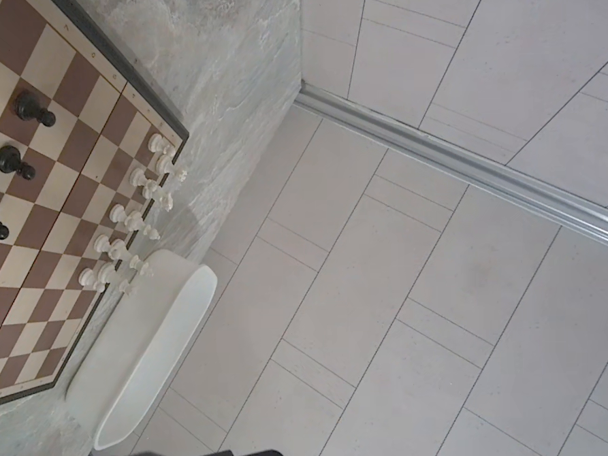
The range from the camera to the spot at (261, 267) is 83.2cm.
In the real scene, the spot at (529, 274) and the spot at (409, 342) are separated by 19.9cm, point to point.
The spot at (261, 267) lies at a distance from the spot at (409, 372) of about 27.1cm.
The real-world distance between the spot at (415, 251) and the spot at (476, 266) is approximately 8.7cm.
